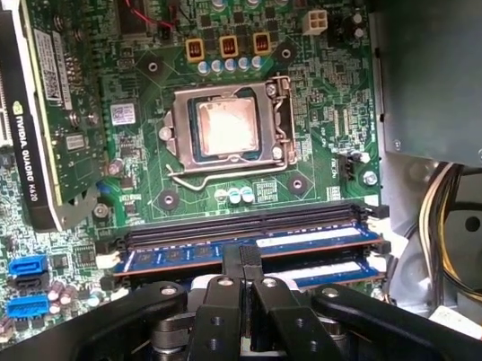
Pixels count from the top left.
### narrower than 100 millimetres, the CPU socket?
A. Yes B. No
A

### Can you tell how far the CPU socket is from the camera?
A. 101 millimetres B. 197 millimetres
B

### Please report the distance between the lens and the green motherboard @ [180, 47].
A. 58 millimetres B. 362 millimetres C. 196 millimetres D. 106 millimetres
C

